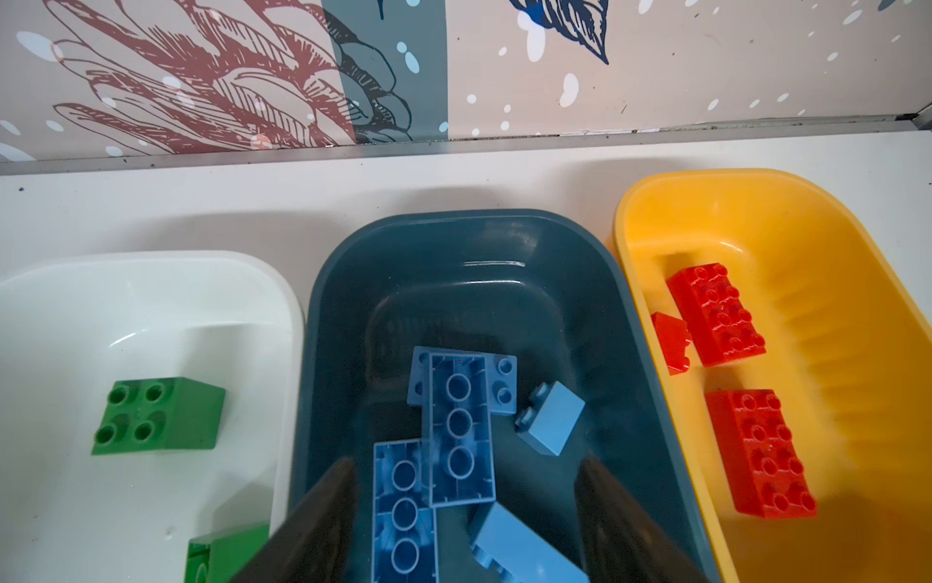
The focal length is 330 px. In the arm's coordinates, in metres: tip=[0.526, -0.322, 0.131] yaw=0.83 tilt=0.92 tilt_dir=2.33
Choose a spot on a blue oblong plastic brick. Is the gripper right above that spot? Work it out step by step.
Blue oblong plastic brick: pixel (457, 472)
Where the gripper would land: (448, 466)
Error right in the picture ≈ 0.005 m
Error up in the picture ≈ -0.002 m
Picture right, in the arm's axes = (cos(yaw), sin(yaw)) = (cos(0.83), sin(0.83)) = (0.675, 0.738)
Picture up, in the arm's axes = (-sin(yaw), cos(yaw)) = (-0.738, 0.675)
Move = error right * picture right + error up * picture up = 0.005 * (0.675, 0.738) + (-0.002) * (-0.738, 0.675) = (0.005, 0.002) m
Target = tip + move = (0.526, -0.322) + (0.005, 0.002) = (0.531, -0.320) m
Distance to move = sqrt(0.005^2 + 0.002^2) = 0.005 m
Lined up (within 0.02 m)? 0.005 < 0.02, so yes
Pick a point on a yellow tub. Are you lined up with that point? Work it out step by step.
Yellow tub: pixel (846, 363)
Where the gripper would land: (448, 466)
Error right in the picture ≈ 0.256 m
Error up in the picture ≈ 0.052 m
Picture right, in the arm's axes = (cos(yaw), sin(yaw)) = (cos(0.83), sin(0.83)) = (0.675, 0.738)
Picture up, in the arm's axes = (-sin(yaw), cos(yaw)) = (-0.738, 0.675)
Move = error right * picture right + error up * picture up = 0.256 * (0.675, 0.738) + 0.052 * (-0.738, 0.675) = (0.134, 0.224) m
Target = tip + move = (0.526, -0.322) + (0.134, 0.224) = (0.660, -0.098) m
Distance to move = sqrt(0.134^2 + 0.224^2) = 0.261 m
Lined up (within 0.02 m)? 0.261 >= 0.02, so no
